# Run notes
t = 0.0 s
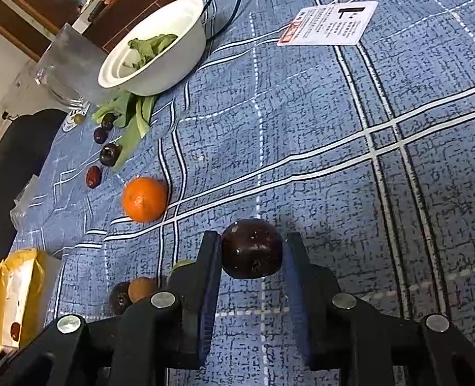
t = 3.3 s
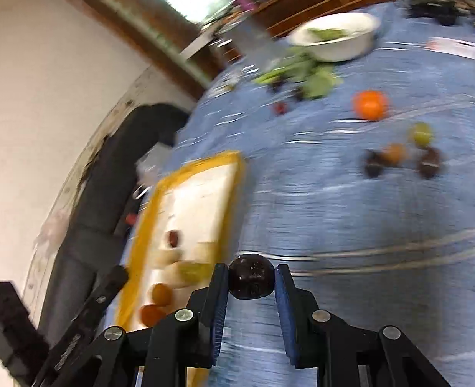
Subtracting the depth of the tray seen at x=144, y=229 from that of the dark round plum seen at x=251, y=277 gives -256 millimetres.
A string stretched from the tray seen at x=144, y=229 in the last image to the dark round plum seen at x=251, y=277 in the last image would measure 304 millimetres.
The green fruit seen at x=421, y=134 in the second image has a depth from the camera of 160 millimetres.
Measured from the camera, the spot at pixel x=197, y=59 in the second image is 1228 millimetres away.
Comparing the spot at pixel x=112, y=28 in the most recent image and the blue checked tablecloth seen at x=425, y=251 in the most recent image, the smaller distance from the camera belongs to the blue checked tablecloth seen at x=425, y=251 in the most recent image.
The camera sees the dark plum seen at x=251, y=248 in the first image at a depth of 124 millimetres.
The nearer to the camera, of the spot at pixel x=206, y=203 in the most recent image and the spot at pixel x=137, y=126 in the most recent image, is the spot at pixel x=206, y=203 in the most recent image.
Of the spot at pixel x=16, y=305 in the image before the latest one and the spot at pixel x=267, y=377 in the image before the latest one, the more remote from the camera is the spot at pixel x=16, y=305 in the image before the latest one.
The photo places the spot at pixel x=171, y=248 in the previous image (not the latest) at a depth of 217 millimetres.
